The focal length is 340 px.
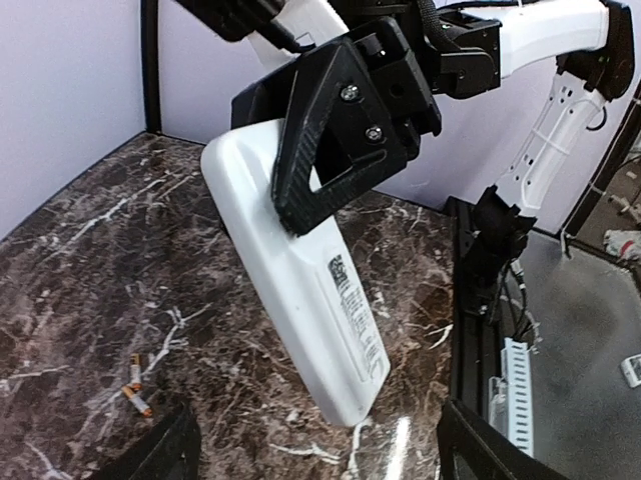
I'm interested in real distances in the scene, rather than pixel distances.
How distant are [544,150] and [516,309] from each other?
254 millimetres

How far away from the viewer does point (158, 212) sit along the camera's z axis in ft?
1.705

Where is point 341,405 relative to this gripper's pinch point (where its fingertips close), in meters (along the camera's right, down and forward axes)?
(0.009, 0.011, 0.033)

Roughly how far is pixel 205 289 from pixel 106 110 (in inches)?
19.71

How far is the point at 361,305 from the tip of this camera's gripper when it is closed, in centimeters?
5.4

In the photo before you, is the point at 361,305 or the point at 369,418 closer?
the point at 361,305

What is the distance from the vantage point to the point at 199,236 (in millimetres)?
494

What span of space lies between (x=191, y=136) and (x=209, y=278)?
1.656 ft

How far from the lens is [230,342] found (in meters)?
0.377

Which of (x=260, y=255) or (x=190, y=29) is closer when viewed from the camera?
(x=260, y=255)

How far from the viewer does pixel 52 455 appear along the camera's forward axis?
0.756 feet

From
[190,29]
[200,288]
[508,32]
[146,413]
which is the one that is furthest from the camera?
[190,29]

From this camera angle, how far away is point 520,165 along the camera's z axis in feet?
1.243

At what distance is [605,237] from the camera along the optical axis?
7.628ft

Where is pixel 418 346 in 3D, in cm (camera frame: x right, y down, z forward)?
(13.4, 13.3, 40.8)

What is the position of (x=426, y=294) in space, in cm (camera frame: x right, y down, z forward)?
(16.4, 7.7, 47.4)

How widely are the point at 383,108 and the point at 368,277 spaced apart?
1.197ft

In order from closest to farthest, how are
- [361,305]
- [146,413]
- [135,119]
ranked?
[361,305] < [146,413] < [135,119]

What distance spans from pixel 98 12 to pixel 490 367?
2.951 ft

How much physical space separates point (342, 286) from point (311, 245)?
0.021m

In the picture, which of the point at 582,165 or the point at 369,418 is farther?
the point at 582,165

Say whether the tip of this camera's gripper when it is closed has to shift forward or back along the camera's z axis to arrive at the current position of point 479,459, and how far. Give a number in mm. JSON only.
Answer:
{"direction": "back", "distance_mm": 28}

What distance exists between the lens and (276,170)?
107 millimetres

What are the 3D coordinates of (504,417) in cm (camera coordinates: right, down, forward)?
(23.5, 21.5, 33.6)

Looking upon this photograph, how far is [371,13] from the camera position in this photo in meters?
0.177

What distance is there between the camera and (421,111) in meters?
0.149

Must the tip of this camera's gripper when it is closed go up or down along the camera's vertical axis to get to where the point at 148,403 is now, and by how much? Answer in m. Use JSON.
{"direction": "down", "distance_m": 0.115}
